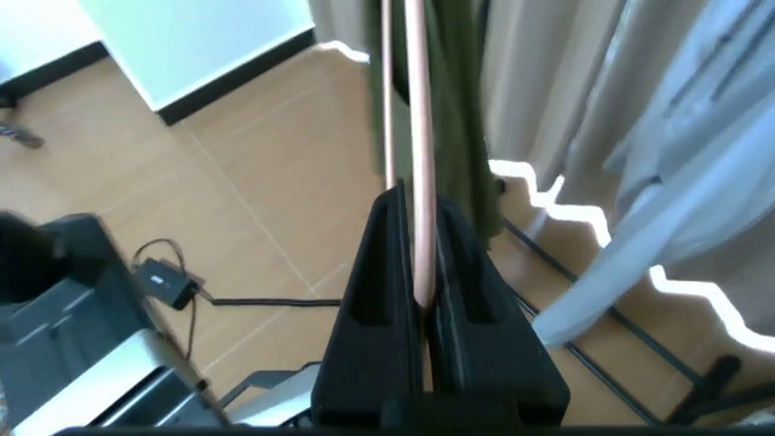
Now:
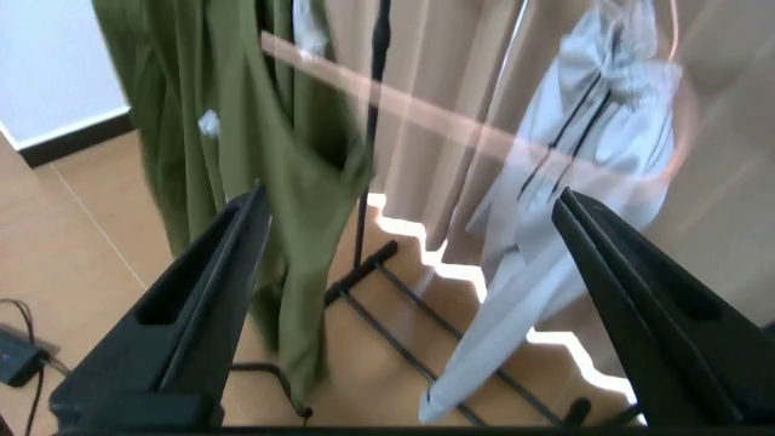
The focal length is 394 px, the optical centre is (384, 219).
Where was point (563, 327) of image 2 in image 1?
[703, 277]
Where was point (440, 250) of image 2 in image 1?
[552, 190]
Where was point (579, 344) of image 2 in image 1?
[724, 297]
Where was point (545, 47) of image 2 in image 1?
out of view
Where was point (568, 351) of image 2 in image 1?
[709, 304]
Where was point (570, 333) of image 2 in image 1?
[713, 284]
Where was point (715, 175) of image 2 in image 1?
out of view
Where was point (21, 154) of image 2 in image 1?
[158, 114]
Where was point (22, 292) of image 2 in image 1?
[172, 233]
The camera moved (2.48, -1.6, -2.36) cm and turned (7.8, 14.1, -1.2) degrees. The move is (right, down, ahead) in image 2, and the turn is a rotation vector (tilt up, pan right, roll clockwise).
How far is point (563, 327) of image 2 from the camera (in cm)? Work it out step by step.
Match in image 1: (703, 277)
Lens distortion: small
Corrected for the turn = (703, 277) rotated by (-7.8, -14.1, 1.2) degrees = (571, 326)
Shift in x = 571 - 563 = 8 px, too small to triangulate
Depth by eye: about 116.5 cm
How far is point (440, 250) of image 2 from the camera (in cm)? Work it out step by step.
Match in image 1: (552, 190)
Lens distortion: small
Corrected for the turn = (552, 190) rotated by (-7.8, -14.1, 1.2) degrees = (446, 246)
Shift in x = 446 - 440 = 6 px, too small to triangulate
Depth by eye: about 132.9 cm
